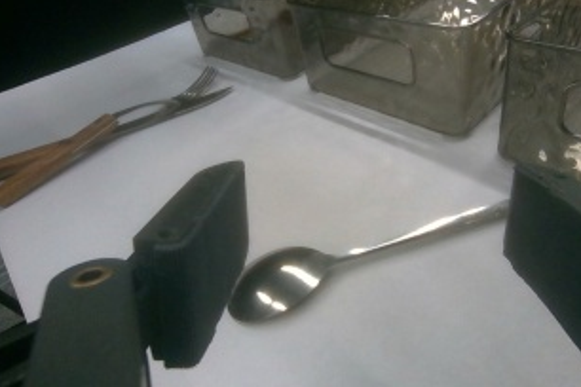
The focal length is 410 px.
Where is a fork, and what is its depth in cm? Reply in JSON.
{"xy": [33, 164], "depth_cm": 30.1}
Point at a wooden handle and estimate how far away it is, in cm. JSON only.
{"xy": [16, 186], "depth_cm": 28.9}
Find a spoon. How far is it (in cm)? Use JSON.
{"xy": [280, 281], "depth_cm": 20.1}
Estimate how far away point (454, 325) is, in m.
0.173
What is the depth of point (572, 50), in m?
0.183
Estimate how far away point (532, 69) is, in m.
0.202
